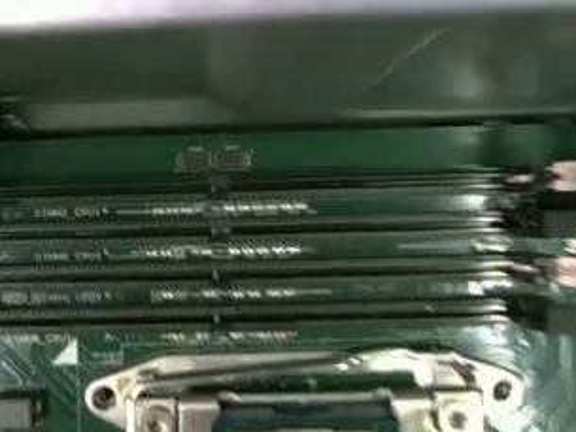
Does the camera see point (x=157, y=55) from a shorter distance than point (x=503, y=163)?
yes
Estimate the distance between the camera and the closed cpu cover @ (x=304, y=419). Answer in inches.
7 inches
Is point (x=567, y=336) less than 10 inches out from the lens?
yes
Point (x=463, y=374) is how far from the camera (inches)?
7 inches
Depth to point (x=308, y=165), please. Answer in inches.
7 inches
Camera-to-point (x=529, y=166) range (inches)?
7 inches
Need depth of point (x=146, y=157) from the camera. Answer in inches.
7 inches
